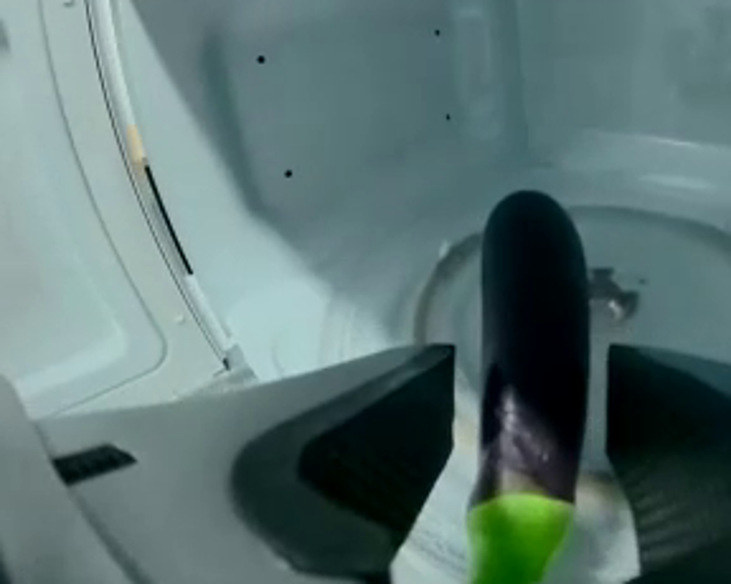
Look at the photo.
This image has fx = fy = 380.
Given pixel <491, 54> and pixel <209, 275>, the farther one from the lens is pixel <491, 54>.
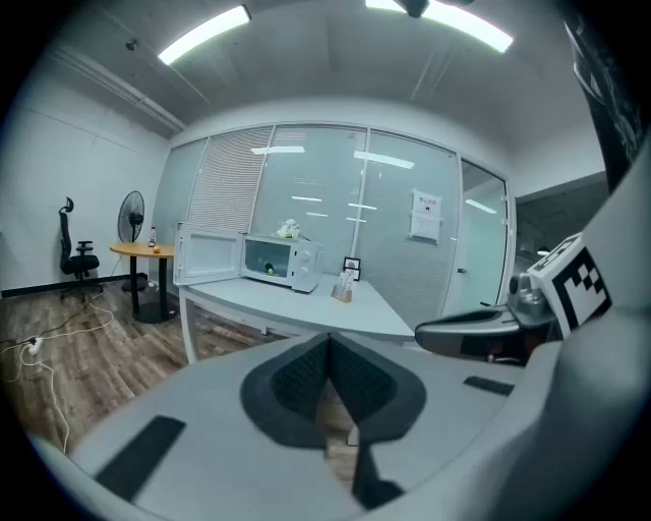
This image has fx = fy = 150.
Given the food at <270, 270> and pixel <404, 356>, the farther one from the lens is the food at <270, 270>.
